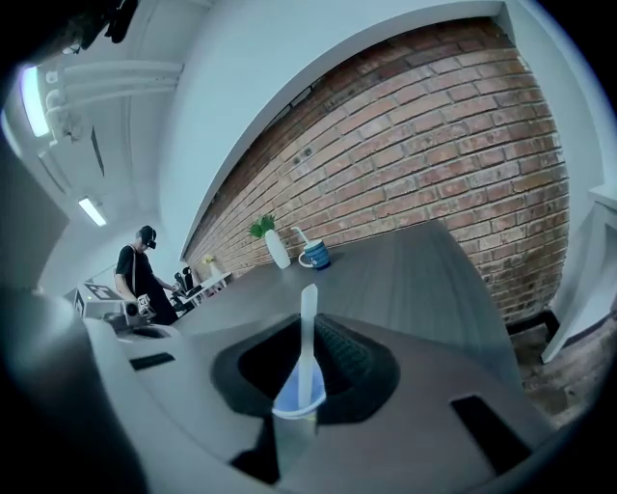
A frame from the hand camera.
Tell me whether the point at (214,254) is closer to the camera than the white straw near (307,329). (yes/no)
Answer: No
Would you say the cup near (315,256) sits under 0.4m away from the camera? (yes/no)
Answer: No
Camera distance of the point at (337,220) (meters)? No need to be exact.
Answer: 0.65m
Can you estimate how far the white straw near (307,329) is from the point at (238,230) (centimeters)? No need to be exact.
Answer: 118cm
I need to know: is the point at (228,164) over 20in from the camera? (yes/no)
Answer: Yes
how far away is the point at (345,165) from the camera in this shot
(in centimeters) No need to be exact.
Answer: 53cm
